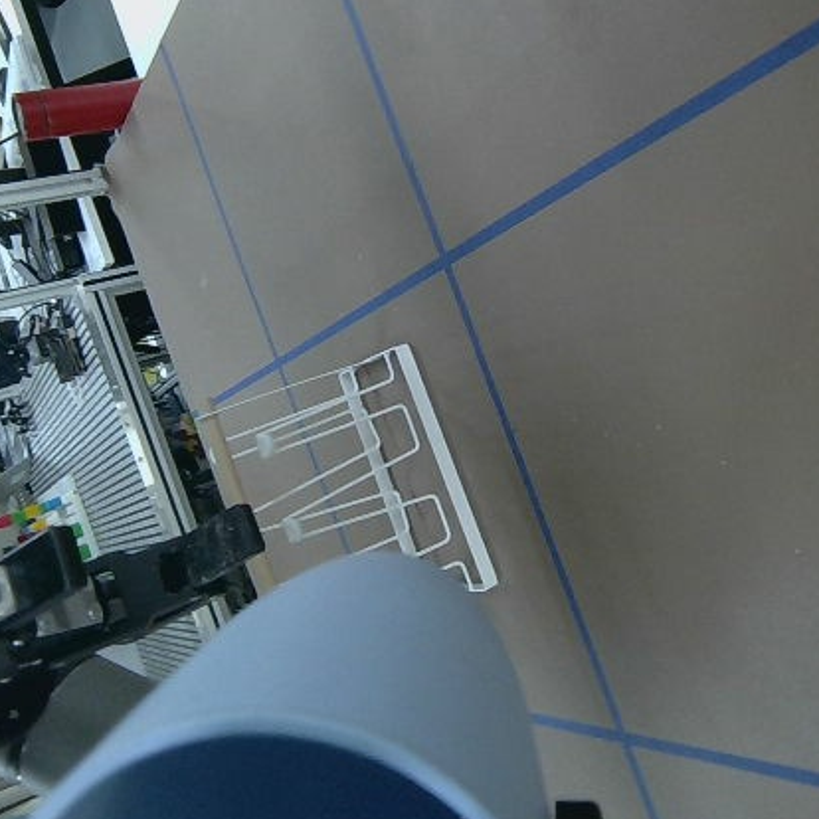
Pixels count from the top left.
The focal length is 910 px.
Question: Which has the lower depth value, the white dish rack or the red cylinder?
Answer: white dish rack

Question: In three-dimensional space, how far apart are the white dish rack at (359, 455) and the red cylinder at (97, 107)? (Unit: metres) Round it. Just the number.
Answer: 0.70

